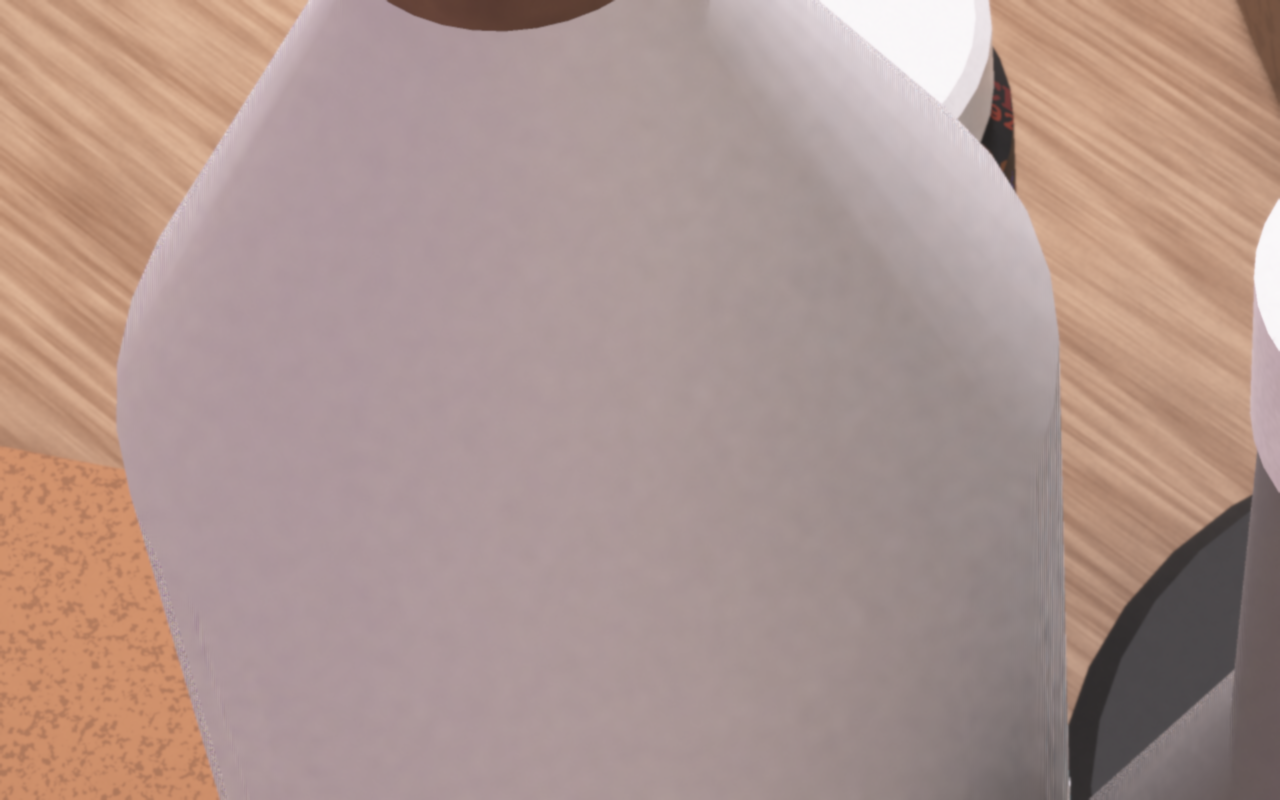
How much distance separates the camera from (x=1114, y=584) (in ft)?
2.299

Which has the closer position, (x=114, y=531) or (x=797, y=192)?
(x=797, y=192)

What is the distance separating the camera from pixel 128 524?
644 millimetres

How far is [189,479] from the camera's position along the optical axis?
0.426m

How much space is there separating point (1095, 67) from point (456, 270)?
376 mm

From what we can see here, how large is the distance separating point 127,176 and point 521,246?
0.376 meters

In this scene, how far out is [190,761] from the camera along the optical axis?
0.620 metres

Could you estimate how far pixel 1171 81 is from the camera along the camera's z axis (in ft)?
2.484

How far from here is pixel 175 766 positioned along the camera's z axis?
620 mm

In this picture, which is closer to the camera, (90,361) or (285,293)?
(285,293)

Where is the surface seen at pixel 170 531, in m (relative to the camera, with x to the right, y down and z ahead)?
(-0.042, 0.012, 0.430)

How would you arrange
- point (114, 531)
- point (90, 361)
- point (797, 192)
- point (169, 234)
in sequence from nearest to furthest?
point (797, 192) → point (169, 234) → point (114, 531) → point (90, 361)

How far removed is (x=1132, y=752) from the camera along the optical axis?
66.2cm

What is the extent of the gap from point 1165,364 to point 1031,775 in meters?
0.264

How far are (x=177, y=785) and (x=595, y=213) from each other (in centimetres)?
24.0

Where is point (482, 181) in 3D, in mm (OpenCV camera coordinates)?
(-13, -18, 393)

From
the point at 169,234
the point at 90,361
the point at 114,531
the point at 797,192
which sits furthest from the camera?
the point at 90,361

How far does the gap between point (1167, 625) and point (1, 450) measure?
16.6 centimetres

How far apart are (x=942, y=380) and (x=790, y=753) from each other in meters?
0.036

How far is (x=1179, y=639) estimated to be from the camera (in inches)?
26.48

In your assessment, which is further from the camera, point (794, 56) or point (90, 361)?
point (90, 361)

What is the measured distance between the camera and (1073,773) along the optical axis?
66.4 centimetres

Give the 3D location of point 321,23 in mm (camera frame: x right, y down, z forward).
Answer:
(-27, -32, 403)
